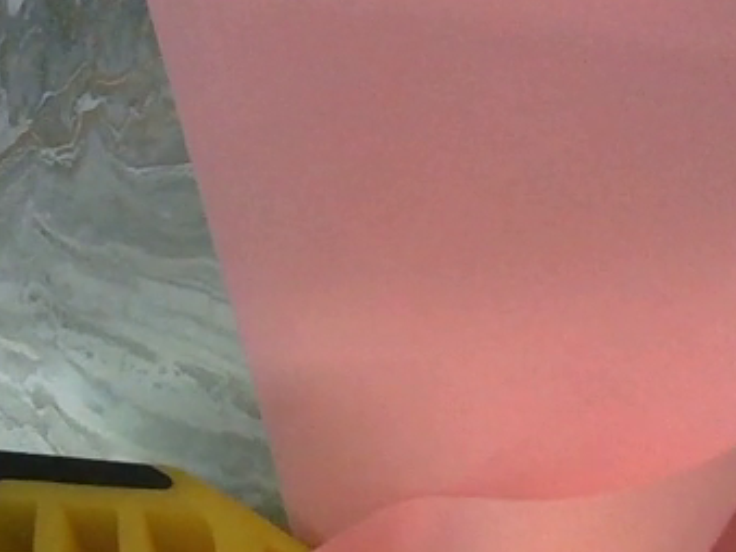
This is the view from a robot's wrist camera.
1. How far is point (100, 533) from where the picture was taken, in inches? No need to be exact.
Maybe 5 in.
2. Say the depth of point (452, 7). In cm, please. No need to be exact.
Point (452, 7) sits about 11 cm away.
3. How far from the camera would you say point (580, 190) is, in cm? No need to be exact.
Roughly 10 cm.
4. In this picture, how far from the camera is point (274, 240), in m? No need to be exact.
Roughly 0.13 m.
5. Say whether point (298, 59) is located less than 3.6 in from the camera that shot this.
No
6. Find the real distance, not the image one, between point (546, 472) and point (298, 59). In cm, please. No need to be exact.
Estimated: 7 cm.
